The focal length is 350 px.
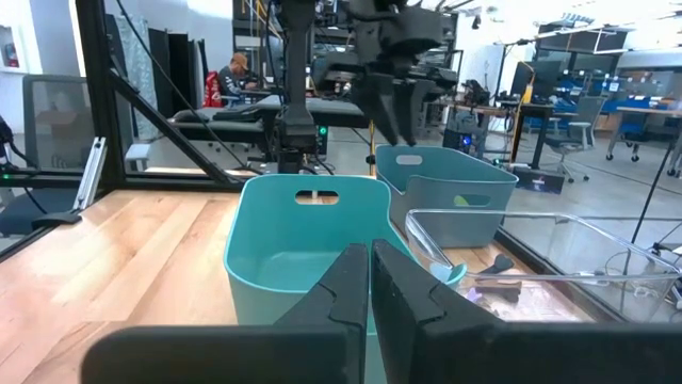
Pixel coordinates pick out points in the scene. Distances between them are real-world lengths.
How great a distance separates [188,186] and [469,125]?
438.0cm

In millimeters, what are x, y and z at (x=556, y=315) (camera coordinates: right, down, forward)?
(265, 146, 412)

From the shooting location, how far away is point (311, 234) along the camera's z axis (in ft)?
1.610

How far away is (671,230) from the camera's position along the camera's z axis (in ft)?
9.459

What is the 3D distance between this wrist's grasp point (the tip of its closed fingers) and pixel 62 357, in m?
0.345

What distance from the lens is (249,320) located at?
238 millimetres

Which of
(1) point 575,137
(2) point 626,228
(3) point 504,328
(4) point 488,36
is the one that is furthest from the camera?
(4) point 488,36

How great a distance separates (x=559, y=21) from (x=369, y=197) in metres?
5.727

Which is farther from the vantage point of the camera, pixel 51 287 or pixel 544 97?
pixel 544 97

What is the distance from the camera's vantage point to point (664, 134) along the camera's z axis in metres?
4.509

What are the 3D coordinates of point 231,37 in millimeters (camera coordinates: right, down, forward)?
(-1587, -2355, 5169)

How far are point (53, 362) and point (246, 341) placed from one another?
38.1cm

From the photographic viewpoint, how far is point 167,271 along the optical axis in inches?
17.41

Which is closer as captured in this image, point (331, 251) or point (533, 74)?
point (331, 251)

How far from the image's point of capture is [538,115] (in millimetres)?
3655

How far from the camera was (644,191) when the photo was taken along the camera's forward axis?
3998mm

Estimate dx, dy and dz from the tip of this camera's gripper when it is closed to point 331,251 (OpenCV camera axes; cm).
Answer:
(-1.8, 6.3, 39.0)

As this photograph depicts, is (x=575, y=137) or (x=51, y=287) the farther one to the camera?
(x=575, y=137)

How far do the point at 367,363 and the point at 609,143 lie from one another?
244.31 inches

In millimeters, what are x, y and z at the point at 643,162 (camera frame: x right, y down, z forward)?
(4178, -432, 4657)

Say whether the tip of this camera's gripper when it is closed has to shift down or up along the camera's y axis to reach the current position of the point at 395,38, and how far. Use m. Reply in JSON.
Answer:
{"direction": "up", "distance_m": 0.189}

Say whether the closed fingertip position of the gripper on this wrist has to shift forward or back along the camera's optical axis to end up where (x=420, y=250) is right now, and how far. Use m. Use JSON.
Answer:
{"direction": "forward", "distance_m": 0.248}

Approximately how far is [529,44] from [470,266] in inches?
211.66

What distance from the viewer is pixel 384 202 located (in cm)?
46.3

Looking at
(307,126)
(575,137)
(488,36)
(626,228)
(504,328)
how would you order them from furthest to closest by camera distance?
(488,36) > (575,137) > (626,228) > (307,126) > (504,328)

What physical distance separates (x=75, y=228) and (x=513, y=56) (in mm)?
5577

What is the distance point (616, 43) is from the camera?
464.6 cm
